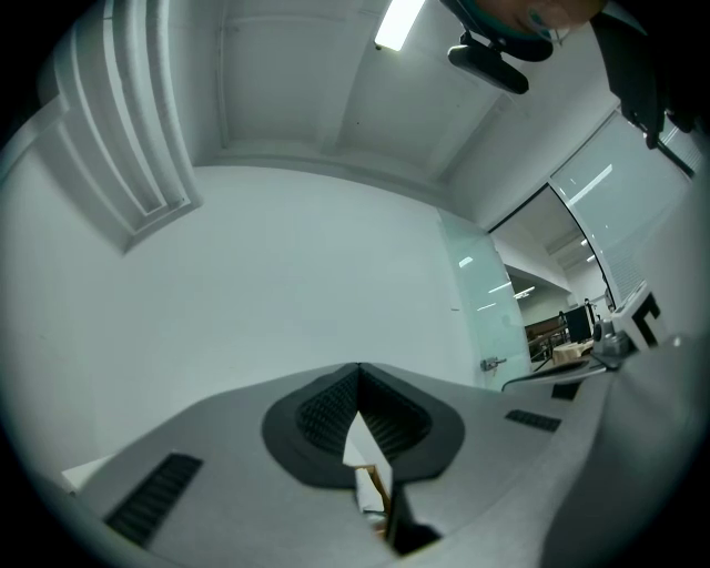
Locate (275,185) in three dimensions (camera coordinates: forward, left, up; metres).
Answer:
(0.923, 0.510, 0.626)

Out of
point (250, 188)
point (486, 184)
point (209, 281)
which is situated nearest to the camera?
point (209, 281)

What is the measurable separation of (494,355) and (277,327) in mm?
1315

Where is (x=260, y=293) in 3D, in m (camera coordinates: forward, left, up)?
(0.677, 0.418, -0.044)

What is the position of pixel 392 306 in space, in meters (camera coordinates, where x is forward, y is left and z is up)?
(0.845, -0.190, -0.121)

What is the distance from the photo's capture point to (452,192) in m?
1.860

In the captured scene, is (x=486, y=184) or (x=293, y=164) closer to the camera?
(x=293, y=164)

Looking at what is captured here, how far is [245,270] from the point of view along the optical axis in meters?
0.691

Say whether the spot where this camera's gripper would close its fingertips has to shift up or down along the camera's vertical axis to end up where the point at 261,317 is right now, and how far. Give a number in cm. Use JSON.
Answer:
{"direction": "down", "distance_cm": 9.2}

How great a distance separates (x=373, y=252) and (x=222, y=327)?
831 mm

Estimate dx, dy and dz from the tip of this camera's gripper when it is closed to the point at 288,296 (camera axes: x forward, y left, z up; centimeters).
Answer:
(60.3, 30.3, -0.6)

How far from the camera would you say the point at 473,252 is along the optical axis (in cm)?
121.6

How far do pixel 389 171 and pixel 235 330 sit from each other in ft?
6.311

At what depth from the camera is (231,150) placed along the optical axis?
3.494 ft

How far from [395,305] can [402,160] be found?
1887mm

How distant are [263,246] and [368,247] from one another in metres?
0.564

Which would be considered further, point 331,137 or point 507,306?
point 331,137

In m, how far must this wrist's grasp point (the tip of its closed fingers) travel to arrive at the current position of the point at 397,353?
0.735

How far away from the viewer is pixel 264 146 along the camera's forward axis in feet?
3.888

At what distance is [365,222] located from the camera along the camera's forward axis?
1012 millimetres

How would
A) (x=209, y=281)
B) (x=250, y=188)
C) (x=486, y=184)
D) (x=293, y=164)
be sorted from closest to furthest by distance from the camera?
(x=209, y=281) < (x=250, y=188) < (x=293, y=164) < (x=486, y=184)

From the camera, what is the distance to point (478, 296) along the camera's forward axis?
1046 mm

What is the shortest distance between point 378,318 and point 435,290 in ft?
1.446

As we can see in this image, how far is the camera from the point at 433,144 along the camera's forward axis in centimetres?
156.1

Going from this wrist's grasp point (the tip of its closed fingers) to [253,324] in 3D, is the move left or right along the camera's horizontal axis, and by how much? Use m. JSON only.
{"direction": "left", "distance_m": 0.431}

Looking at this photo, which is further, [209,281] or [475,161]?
[475,161]

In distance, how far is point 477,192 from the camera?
153.6 centimetres
